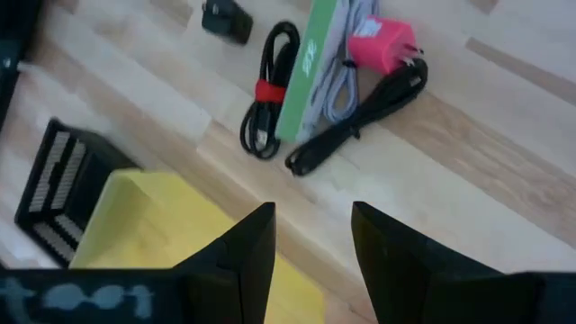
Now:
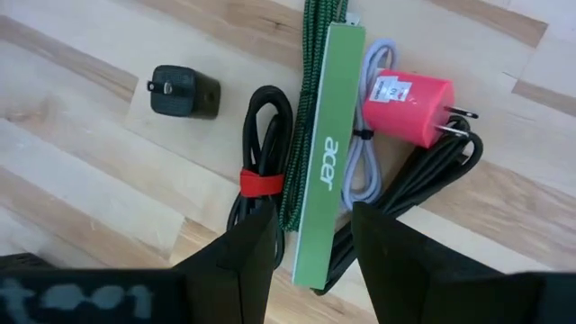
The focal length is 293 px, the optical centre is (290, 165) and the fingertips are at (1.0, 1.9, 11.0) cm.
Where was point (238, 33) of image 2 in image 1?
out of view
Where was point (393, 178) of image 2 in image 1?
[364, 99]
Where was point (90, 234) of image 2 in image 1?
[142, 124]
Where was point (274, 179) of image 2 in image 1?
[278, 89]
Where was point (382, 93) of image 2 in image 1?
[363, 31]
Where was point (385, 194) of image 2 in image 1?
[356, 111]
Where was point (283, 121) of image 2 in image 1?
[292, 48]
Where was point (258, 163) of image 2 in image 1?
[270, 74]
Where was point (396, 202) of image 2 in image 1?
[362, 116]
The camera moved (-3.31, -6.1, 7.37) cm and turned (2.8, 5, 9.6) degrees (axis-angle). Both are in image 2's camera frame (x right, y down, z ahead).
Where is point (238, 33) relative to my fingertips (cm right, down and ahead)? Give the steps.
Same point in image 1: out of view, so can't triangulate
Estimated depth ≈ 21.4 cm
Right of the camera = (x - centre x) * depth / focal length = (238 - 290) * 21.4 / 293 = -3.8 cm
Down from the camera = (y - centre y) * depth / focal length = (33 - 165) * 21.4 / 293 = -9.6 cm
From the fingertips = (right, down, depth) - fingertips = (-3.8, -9.6, 21.4) - (1.0, 1.9, 11.0) = (-4.8, -11.5, 10.4) cm
Would the fingertips close on that exact spot? no
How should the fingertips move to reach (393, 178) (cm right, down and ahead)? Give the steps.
Same point in image 1: (364, 99)
Lens distortion: small
Without the rotation = (364, 99) rotated by (-2.8, -5, -9.6) degrees = (326, 106)
Parallax in y = 106 - 178 = -72 px
Pixels from centre = 106 - 165 = -59 px
Depth = (focal length * move down - pixels from centre * move ahead) / parallax = (293 * (-6.1) - (-59) * 7.37) / (-72) = (-1787.3 - (-434.83)) / (-72) = -1352.47 / (-72) = 18.8 cm
Right of the camera = (x - centre x) * depth / focal length = (393 - 290) * 18.8 / 293 = 6.6 cm
Down from the camera = (y - centre y) * depth / focal length = (178 - 165) * 18.8 / 293 = 0.8 cm
From the fingertips = (right, down, depth) - fingertips = (6.6, 0.8, 18.8) - (1.0, 1.9, 11.0) = (5.6, -1.1, 7.8) cm
Would the fingertips close on that exact spot? no
